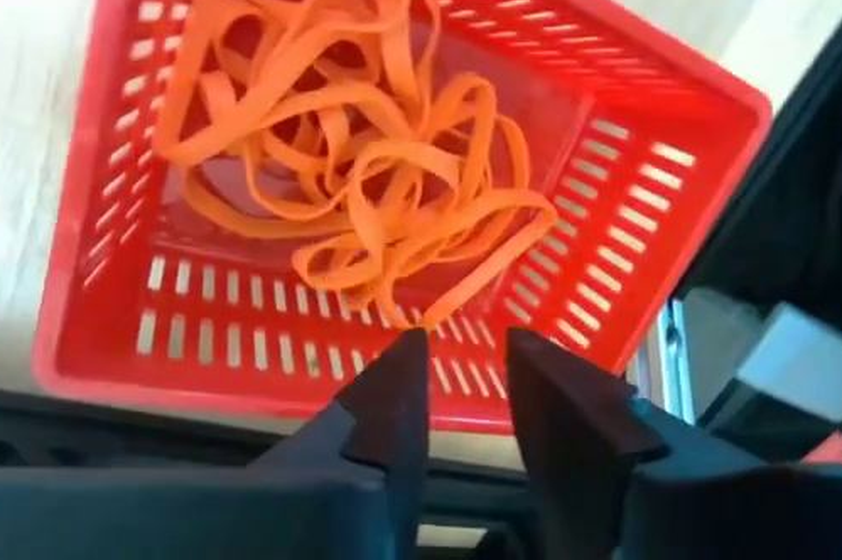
(1) am I lined up on the red basket seen at <291, 350> to within 2.5 centimeters
Solution: no
